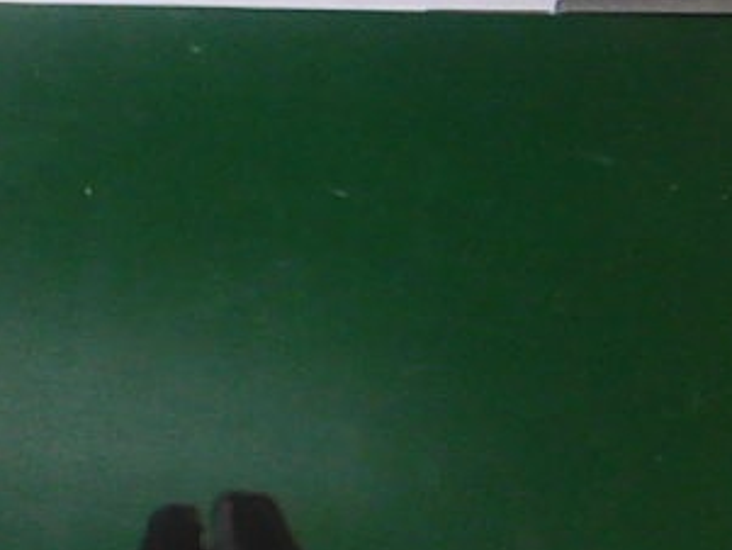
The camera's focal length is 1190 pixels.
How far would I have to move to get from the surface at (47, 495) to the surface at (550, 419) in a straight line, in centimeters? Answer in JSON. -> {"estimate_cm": 11.6}
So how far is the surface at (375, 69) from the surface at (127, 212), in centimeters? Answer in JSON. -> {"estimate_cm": 7.3}
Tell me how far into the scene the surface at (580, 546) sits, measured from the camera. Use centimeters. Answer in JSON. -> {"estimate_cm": 26.9}
